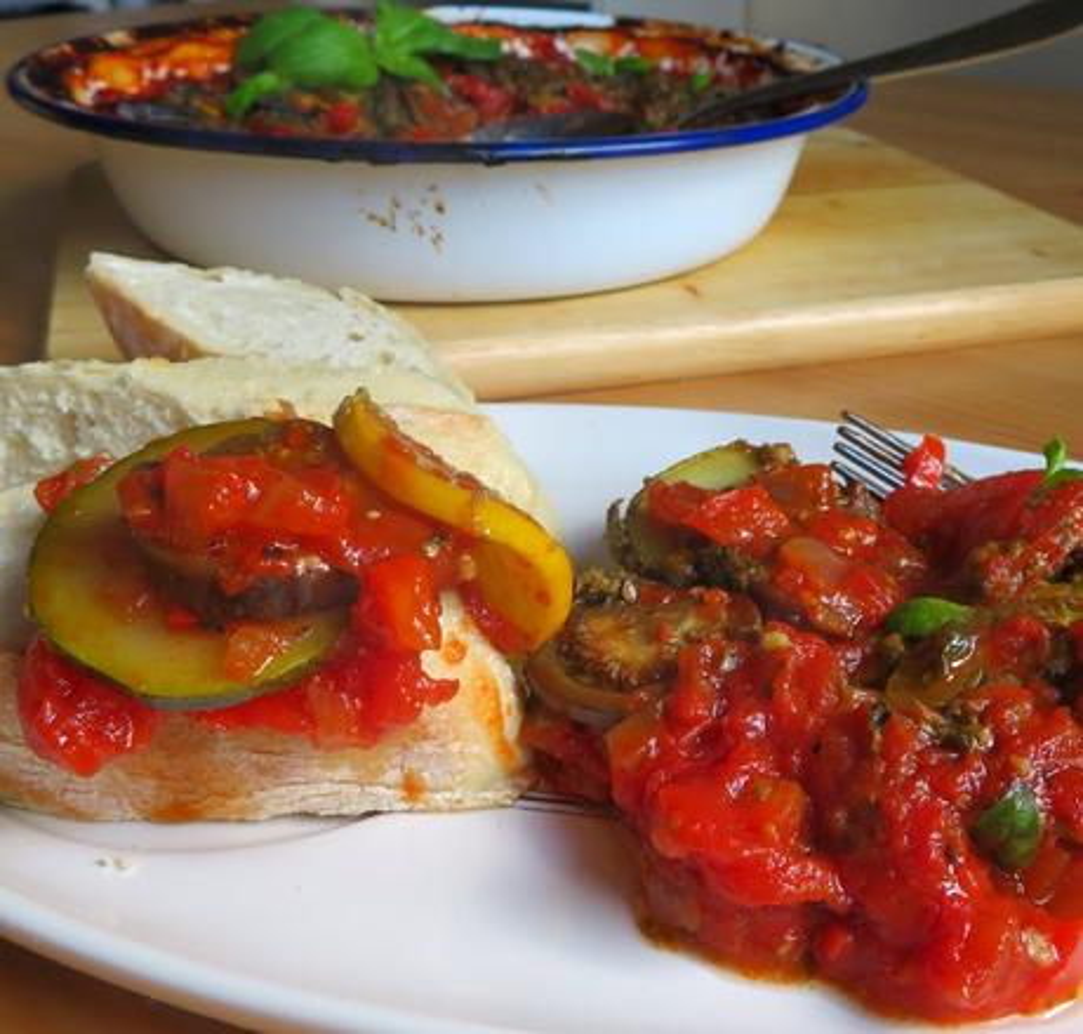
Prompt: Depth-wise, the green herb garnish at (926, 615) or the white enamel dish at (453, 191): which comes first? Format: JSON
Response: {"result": "green herb garnish"}

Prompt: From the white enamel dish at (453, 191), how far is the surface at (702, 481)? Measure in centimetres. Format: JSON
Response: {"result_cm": 19}

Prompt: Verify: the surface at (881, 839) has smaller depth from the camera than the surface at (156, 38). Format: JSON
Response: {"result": true}

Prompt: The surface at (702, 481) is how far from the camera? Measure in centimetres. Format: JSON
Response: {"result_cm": 55}

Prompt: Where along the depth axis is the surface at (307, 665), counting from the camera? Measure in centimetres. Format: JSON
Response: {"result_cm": 48}

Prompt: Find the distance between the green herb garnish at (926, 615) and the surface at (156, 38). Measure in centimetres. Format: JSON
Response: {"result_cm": 50}

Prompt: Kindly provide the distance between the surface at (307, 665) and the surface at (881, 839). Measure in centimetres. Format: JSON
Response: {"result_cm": 12}

